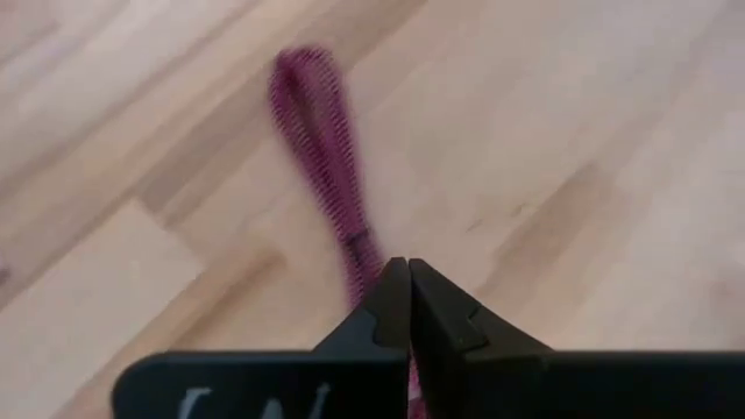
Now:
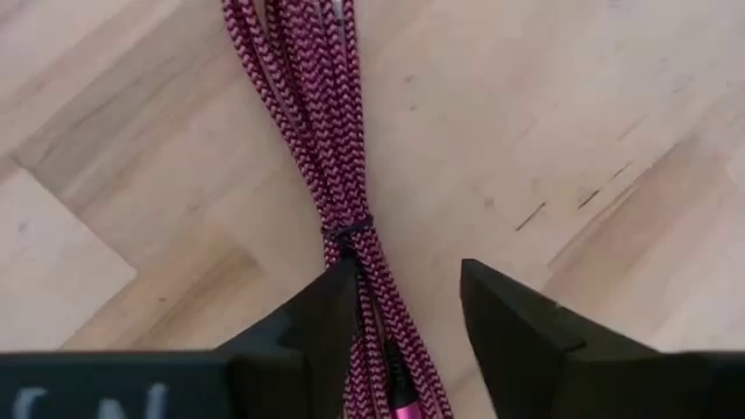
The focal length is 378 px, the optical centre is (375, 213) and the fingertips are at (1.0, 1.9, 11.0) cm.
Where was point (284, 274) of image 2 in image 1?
[306, 270]
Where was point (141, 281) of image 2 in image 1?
[207, 274]
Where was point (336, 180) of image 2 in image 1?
[344, 203]
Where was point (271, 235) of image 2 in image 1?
[297, 243]
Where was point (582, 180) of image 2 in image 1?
[513, 195]
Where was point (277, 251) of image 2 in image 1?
[301, 254]
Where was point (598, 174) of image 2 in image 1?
[524, 192]
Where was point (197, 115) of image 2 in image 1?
[247, 161]
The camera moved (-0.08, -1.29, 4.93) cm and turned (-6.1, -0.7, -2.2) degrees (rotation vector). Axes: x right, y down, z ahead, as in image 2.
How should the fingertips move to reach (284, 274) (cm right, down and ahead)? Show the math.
Same point in image 1: (306, 270)
Lens distortion: small
With the camera's turn undone = (306, 270) rotated by (6.1, 0.7, 2.2) degrees = (310, 227)
Disparity in y = 227 - 274 = -47 px
Pixels from centre = 227 - 213 = 14 px
Depth = (focal length · move down - pixels from centre · move ahead) / disparity = (378 · (-1.29) - 14 · 4.93) / (-47) = (-487.62 - 69.02) / (-47) = -556.64 / (-47) = 11.8 cm
Right of the camera = (x - centre x) · depth / focal length = (284 - 375) · 11.8 / 378 = -2.8 cm
Down from the camera = (y - centre y) · depth / focal length = (274 - 213) · 11.8 / 378 = 1.9 cm
From the fingertips = (right, down, depth) - fingertips = (-2.8, 1.9, 11.8) - (1.0, 1.9, 11.0) = (-3.8, 0.0, 0.8) cm
Between the fingers? maybe
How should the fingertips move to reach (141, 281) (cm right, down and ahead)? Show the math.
Same point in image 1: (207, 274)
Lens distortion: small
With the camera's turn undone = (207, 274) rotated by (6.1, 0.7, 2.2) degrees = (213, 227)
Disparity in x = 213 - 141 = 72 px
Pixels from centre = 213 - 375 = -162 px
Depth = (focal length · move right - pixels from centre · move ahead) / disparity = (378 · (-0.08) - (-162) · 4.93) / 72 = (-30.24 - (-798.66)) / 72 = 768.42 / 72 = 10.7 cm
Right of the camera = (x - centre x) · depth / focal length = (141 - 375) · 10.7 / 378 = -6.6 cm
Down from the camera = (y - centre y) · depth / focal length = (281 - 213) · 10.7 / 378 = 1.9 cm
From the fingertips = (right, down, depth) - fingertips = (-6.6, 1.9, 10.7) - (1.0, 1.9, 11.0) = (-7.6, 0.0, -0.3) cm
Between the fingers? no
